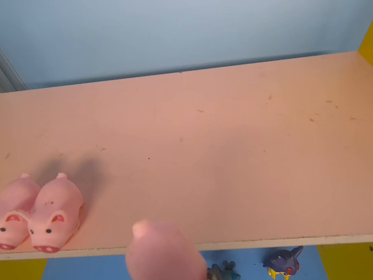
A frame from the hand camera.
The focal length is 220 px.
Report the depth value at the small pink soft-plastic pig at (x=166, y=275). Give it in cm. 7.9
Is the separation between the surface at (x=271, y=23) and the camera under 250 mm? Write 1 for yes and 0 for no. 0
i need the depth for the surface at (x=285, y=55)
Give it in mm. 365
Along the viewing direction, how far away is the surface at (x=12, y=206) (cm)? 14.8
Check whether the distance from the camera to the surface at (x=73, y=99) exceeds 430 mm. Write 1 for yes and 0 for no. 0
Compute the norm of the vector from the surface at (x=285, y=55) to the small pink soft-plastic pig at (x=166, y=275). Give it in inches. 14.5
